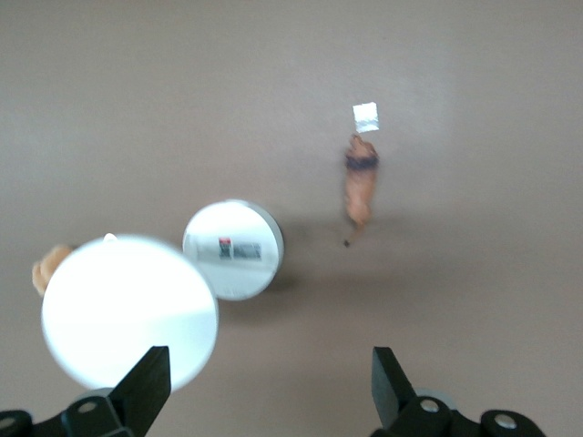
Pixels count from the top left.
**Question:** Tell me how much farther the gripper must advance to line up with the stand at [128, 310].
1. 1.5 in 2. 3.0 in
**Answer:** 2

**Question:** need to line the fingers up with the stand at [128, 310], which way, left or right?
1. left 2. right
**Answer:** 1

